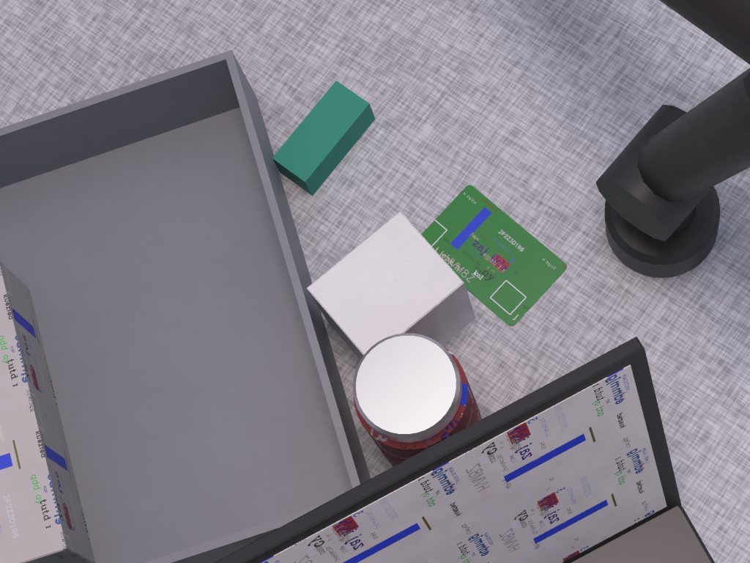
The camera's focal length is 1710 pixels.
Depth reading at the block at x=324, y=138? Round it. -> 110 centimeters
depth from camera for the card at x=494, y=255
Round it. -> 109 centimeters
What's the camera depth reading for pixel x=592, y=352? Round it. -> 107 centimeters
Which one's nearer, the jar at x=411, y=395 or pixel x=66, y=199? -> the jar at x=411, y=395
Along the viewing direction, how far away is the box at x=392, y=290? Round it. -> 101 centimeters
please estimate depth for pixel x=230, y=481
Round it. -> 107 centimeters
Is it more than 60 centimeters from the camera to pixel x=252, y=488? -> yes
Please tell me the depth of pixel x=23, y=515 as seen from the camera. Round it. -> 102 centimeters
